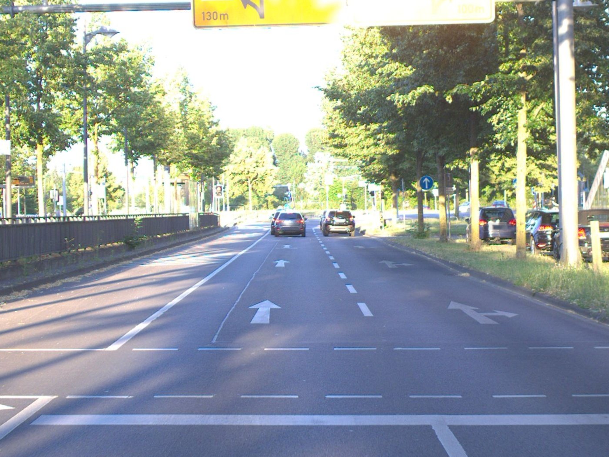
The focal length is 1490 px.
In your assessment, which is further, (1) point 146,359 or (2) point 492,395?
(1) point 146,359

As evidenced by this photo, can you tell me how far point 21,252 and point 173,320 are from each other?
35.6 ft

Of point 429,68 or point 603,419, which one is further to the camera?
point 429,68

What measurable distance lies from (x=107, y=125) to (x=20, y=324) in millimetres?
28426

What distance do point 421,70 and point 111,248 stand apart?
11840mm

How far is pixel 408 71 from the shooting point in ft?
146

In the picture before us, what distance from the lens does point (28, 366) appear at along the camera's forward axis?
14.1m

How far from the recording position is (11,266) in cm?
2821

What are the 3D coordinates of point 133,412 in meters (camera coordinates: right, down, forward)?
(-1.27, 1.36, 11.15)

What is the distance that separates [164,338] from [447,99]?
90.2 feet

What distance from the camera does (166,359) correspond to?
14726 millimetres

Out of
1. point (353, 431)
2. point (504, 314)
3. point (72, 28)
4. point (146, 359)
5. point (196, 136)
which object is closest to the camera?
point (353, 431)

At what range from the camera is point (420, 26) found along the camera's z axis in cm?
3814

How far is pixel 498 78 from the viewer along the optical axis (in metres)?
38.6

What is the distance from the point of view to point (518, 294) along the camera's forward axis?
26.1 m

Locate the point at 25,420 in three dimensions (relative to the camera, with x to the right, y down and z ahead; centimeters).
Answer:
(-197, 135, 1058)

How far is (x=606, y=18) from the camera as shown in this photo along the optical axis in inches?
1379

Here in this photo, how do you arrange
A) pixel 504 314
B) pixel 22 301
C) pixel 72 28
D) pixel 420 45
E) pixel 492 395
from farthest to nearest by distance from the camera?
pixel 420 45 → pixel 72 28 → pixel 22 301 → pixel 504 314 → pixel 492 395

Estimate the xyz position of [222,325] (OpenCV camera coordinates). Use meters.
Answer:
(-1.04, 1.22, 18.99)

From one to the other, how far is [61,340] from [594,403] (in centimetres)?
724

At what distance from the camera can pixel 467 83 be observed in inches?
1511

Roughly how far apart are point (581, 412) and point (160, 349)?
5.95 m

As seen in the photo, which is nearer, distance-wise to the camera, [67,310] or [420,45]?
[67,310]
